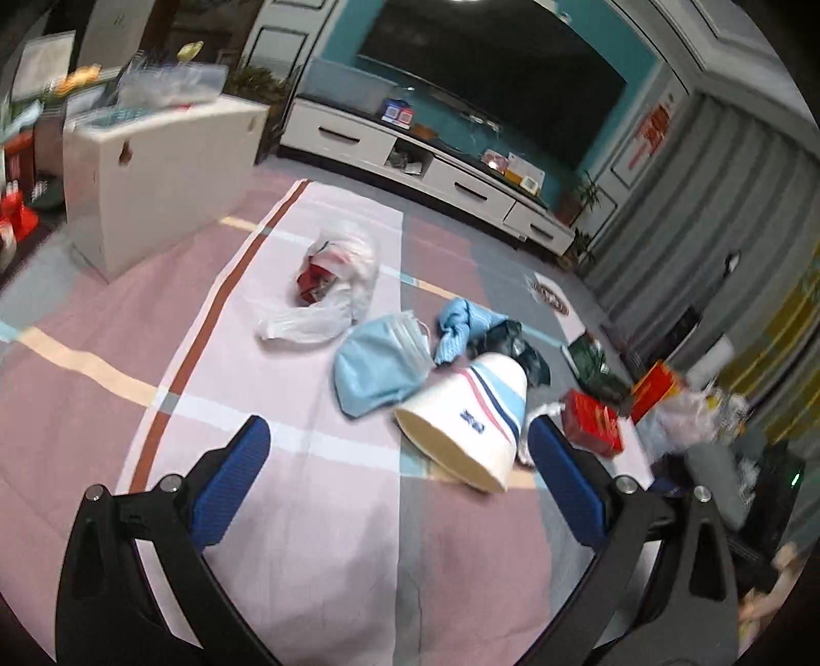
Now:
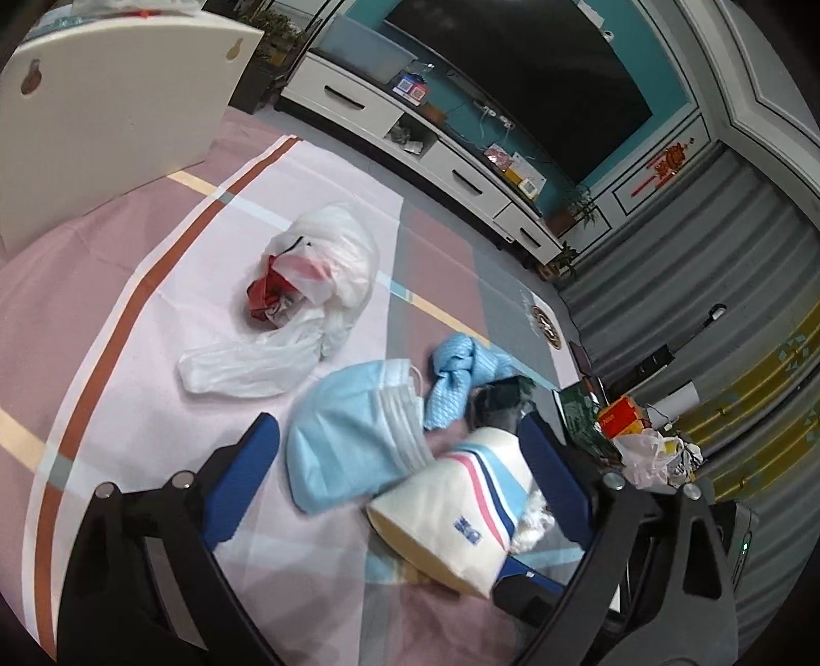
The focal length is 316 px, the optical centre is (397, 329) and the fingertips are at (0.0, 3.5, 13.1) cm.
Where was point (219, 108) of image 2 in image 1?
[247, 168]
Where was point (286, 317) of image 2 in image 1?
[325, 293]
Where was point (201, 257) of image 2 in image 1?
[259, 270]
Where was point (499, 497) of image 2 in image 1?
[497, 399]
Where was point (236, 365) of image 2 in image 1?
[296, 320]
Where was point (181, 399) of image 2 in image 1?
[259, 350]
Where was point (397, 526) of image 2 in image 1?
[416, 416]
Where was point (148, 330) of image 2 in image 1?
[230, 314]
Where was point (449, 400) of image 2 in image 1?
[452, 343]
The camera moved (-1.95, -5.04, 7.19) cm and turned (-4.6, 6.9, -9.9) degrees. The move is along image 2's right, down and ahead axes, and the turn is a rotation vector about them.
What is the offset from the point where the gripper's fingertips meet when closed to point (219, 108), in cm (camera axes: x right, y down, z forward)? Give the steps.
In image 1: (247, 168)
Lens distortion: too large to triangulate
Estimated depth ≈ 16.2 cm
Right of the camera ≈ -13.2 cm
Down from the camera ≈ -16.4 cm
Offset = (right, down, depth) - fingertips = (-13.2, -16.4, 16.2) - (0.0, 3.5, 13.1) = (-13.2, -19.9, 3.1) cm
Is that point where the fingertips would close? no
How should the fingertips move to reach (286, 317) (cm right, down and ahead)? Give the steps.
In image 1: (325, 293)
Lens distortion: small
With the camera's turn undone = (325, 293) rotated by (4.6, -6.9, 9.9) degrees = (292, 249)
Shift in y = 249 - 317 = -68 px
Pixels from centre = 249 - 329 = -80 px
Depth = (focal length × move down - pixels from centre × move ahead) / shift = (316 × (-5.04) - (-80) × 7.19) / (-68) = (-1592.64 - (-575.2)) / (-68) = -1017.44 / (-68) = 15.0 cm
Right of the camera ≈ -5.5 cm
Down from the camera ≈ -0.6 cm
Offset = (right, down, depth) - fingertips = (-5.5, -0.6, 15.0) - (0.0, 3.5, 13.1) = (-5.5, -4.1, 1.9) cm
Is that point where the fingertips would close? no
